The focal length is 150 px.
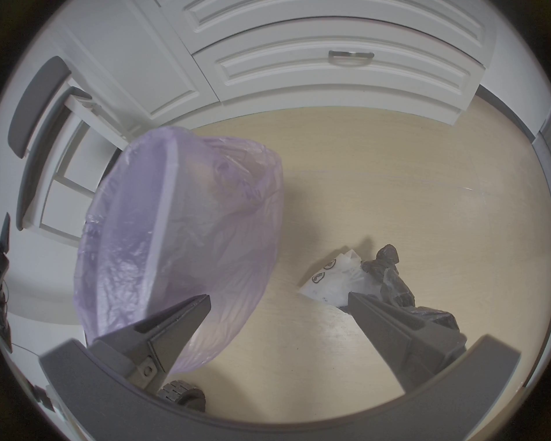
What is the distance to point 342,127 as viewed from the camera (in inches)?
13.63

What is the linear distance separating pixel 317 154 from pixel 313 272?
10.63 inches

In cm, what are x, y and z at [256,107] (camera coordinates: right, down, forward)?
(-6.5, -37.7, 42.9)

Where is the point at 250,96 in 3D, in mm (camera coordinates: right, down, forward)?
(-78, -389, 385)

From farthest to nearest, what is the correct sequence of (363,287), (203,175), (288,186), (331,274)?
(288,186)
(331,274)
(363,287)
(203,175)

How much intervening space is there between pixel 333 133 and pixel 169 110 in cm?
60.5

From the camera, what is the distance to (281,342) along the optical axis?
0.761 feet

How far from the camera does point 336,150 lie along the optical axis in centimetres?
33.0

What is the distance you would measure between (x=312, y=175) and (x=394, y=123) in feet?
1.01

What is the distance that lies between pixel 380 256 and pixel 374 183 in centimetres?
17.5

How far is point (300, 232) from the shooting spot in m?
0.29

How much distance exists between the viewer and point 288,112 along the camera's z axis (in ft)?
1.36

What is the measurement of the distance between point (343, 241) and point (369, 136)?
0.28m

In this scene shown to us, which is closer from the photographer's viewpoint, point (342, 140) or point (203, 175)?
point (203, 175)

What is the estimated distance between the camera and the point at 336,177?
1.012 feet

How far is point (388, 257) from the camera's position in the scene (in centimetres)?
17.3

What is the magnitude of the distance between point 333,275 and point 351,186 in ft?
0.64

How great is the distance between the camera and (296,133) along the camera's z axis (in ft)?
1.24

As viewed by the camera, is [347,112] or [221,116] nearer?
[347,112]

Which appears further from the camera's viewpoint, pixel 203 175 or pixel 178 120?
pixel 178 120

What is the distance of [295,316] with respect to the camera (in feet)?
0.80

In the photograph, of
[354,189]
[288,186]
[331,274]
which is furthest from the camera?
[288,186]

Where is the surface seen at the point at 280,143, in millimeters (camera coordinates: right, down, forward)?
(15, -208, 380)
